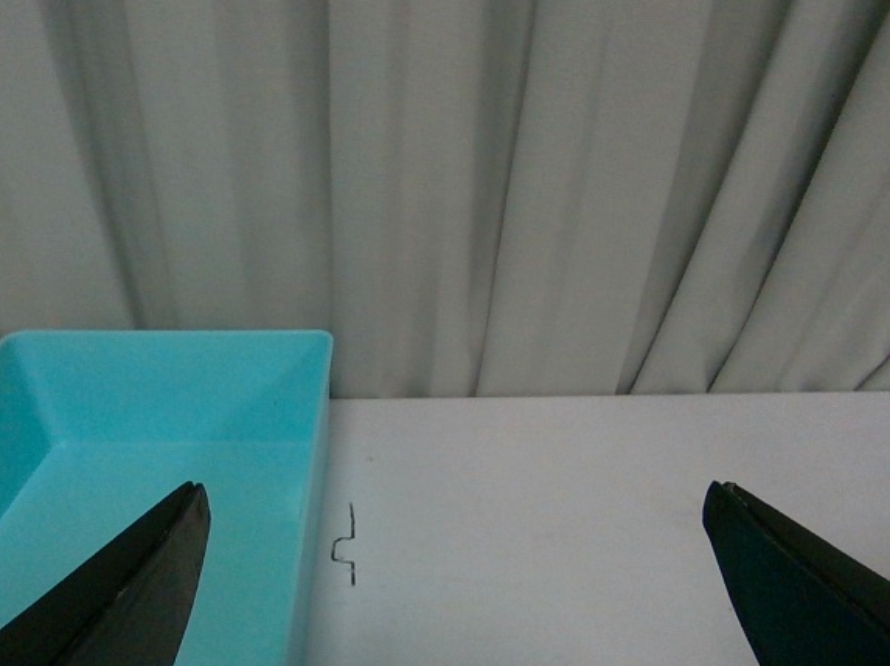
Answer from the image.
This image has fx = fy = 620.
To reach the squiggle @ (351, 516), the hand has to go left.
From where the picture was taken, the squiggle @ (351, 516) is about 436 mm away.
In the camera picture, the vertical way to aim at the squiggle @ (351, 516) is down.
